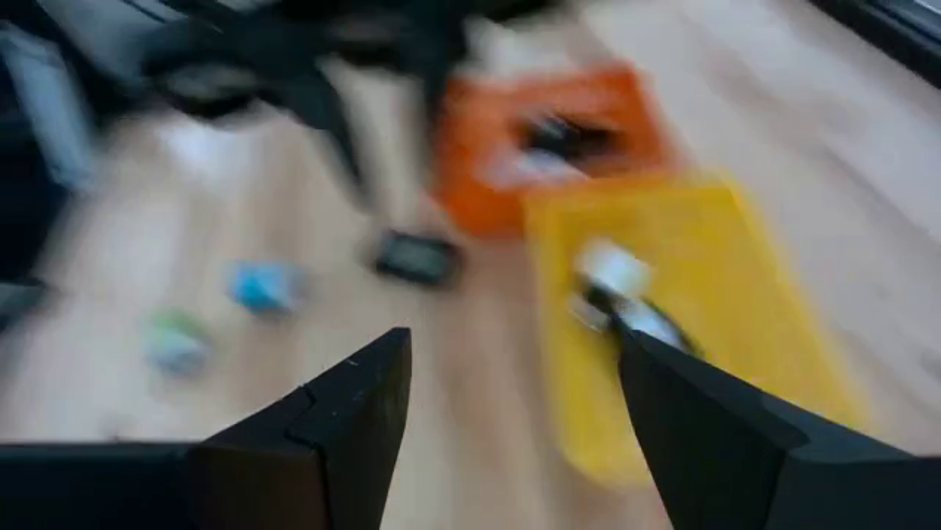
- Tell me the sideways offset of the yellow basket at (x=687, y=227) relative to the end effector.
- That's 122 mm to the right.
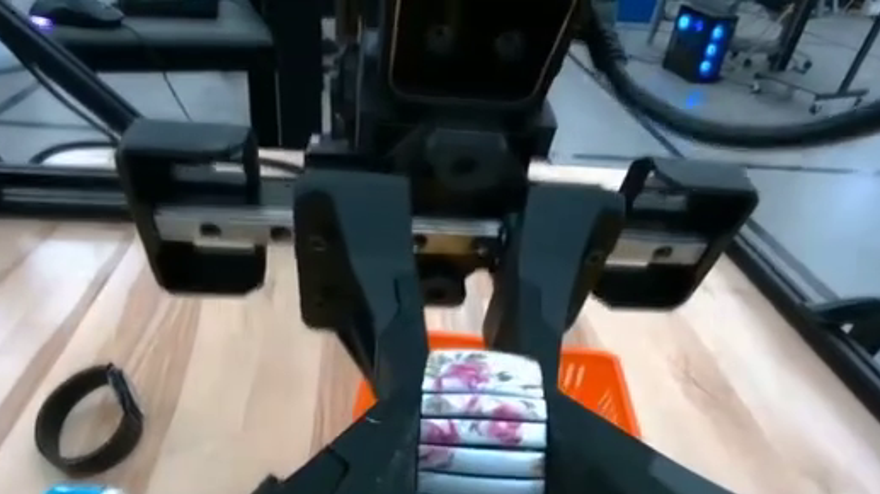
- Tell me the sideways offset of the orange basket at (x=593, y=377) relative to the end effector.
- That's 95 mm to the right.
